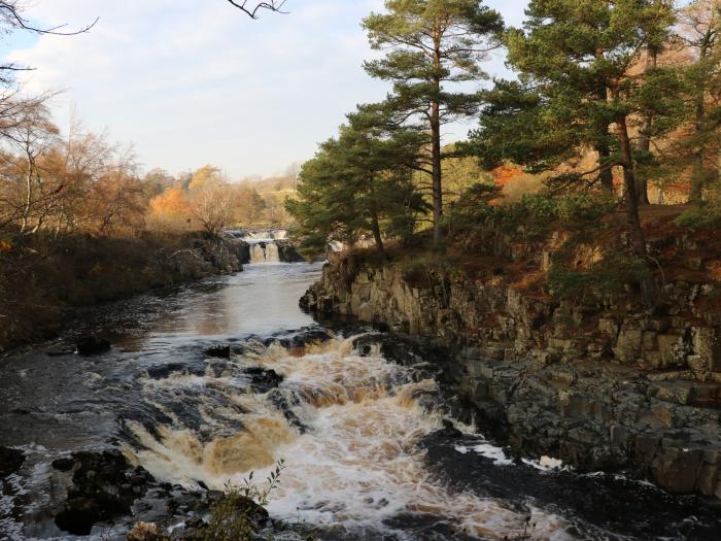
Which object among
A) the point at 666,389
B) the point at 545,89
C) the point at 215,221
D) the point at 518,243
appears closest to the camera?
the point at 666,389

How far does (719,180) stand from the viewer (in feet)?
35.5

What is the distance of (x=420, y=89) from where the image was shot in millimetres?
17922

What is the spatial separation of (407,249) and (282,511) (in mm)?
15439

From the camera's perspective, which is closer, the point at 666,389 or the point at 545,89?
the point at 666,389

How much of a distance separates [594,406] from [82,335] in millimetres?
19189

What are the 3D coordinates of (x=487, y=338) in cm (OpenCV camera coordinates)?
(413, 221, 1623)

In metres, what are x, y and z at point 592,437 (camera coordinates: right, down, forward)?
(5.30, 3.81, 11.40)

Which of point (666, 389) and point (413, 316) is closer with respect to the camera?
point (666, 389)

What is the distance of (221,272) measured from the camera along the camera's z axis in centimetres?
4444

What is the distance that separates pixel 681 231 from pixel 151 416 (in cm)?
1503

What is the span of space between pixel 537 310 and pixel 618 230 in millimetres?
3396

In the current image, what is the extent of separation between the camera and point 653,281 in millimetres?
12648

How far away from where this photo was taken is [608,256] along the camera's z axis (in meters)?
13.0

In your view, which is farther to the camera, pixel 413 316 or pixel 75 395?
pixel 413 316

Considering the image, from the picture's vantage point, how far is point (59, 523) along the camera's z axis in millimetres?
7824

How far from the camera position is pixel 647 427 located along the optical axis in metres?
10.8

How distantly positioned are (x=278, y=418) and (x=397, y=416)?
3349mm

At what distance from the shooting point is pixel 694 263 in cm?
1285

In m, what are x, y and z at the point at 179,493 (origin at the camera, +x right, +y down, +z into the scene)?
(-3.41, 4.20, 9.43)

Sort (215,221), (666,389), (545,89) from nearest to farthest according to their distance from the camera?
1. (666,389)
2. (545,89)
3. (215,221)

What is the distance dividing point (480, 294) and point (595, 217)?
5.34 meters

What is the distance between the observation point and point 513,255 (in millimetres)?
18594
